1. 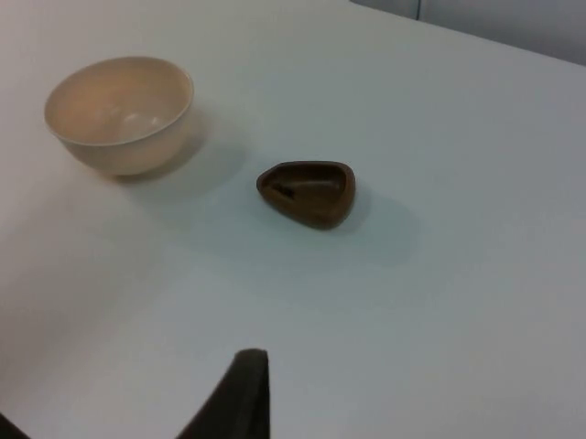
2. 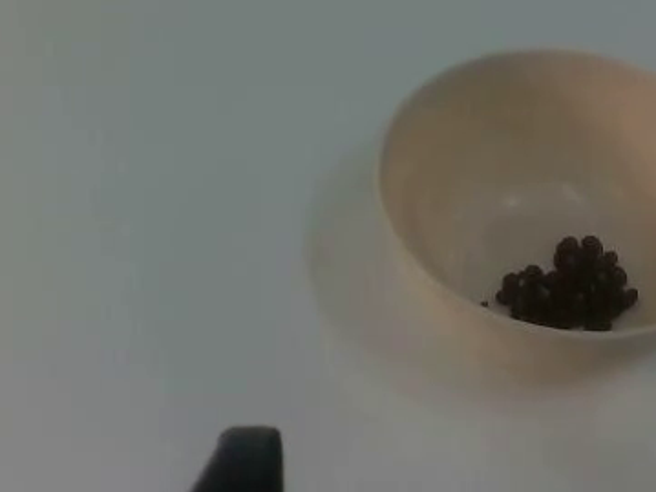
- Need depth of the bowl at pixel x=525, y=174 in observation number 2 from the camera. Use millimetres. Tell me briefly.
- Around 505 mm.
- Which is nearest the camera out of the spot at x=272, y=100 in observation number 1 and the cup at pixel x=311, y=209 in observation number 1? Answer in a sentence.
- That's the cup at pixel x=311, y=209 in observation number 1.
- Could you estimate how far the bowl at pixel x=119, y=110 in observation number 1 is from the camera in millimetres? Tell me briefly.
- Roughly 617 mm.
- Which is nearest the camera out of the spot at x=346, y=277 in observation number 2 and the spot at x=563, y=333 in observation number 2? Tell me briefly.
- Should be the spot at x=563, y=333 in observation number 2.
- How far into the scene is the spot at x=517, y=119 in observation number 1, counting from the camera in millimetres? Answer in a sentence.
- It's 610 mm away.
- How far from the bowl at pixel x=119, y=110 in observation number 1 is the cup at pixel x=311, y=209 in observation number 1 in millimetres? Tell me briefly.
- Just about 262 mm.
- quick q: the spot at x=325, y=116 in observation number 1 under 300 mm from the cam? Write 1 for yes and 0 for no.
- 0
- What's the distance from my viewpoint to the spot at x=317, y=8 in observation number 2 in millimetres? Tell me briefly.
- Maybe 595 mm.
